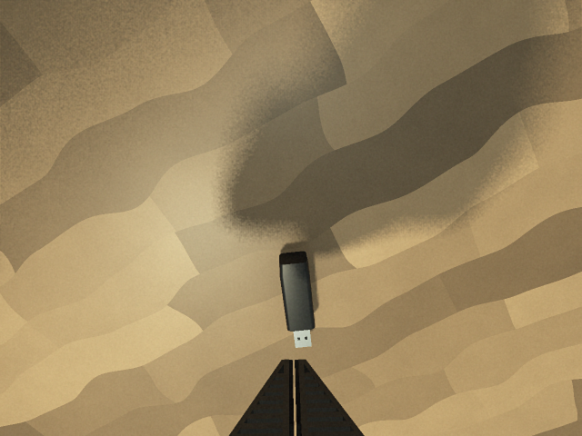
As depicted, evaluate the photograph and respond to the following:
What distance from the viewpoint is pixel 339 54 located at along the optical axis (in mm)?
152

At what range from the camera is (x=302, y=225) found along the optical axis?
0.182 m

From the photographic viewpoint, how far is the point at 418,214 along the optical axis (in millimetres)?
181

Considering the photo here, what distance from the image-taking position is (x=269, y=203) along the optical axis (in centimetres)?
17.7

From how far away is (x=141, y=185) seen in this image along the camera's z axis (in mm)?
172

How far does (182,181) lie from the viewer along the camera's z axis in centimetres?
17.2

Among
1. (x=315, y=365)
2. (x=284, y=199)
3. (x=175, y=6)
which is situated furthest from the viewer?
(x=315, y=365)

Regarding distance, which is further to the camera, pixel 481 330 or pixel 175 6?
pixel 481 330

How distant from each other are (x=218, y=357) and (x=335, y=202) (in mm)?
105

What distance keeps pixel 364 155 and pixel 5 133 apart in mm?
144

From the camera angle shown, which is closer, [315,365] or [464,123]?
[464,123]

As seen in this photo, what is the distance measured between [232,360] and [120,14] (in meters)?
0.166

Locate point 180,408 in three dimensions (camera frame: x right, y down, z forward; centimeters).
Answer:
(-6.2, 10.7, 22.9)

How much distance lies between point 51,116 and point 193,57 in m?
0.061

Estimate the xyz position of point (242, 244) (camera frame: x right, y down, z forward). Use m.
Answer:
(-0.022, 0.012, 0.186)

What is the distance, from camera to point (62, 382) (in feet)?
0.719

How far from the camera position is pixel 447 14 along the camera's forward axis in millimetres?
147

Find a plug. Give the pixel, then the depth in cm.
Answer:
(297,296), 18.5 cm
